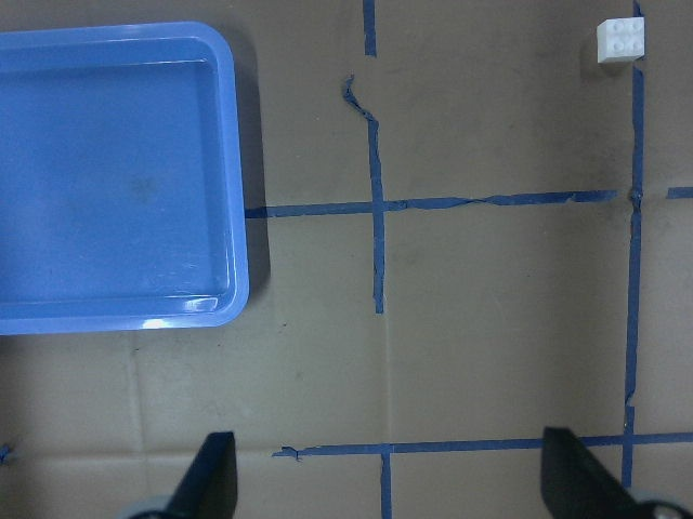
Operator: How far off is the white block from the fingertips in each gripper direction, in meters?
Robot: Head 0.218 m right, 0.218 m up and 0.292 m forward.
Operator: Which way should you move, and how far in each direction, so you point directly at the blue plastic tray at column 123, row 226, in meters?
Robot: Correction is 0.226 m left and 0.054 m up.
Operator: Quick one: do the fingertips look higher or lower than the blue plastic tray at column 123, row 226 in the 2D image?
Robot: In the 2D image, the fingertips appear lower than the blue plastic tray at column 123, row 226.
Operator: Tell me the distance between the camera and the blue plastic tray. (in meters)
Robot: Its depth is about 0.477 m.
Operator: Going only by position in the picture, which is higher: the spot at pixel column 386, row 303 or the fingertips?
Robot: The spot at pixel column 386, row 303 is higher in the picture.
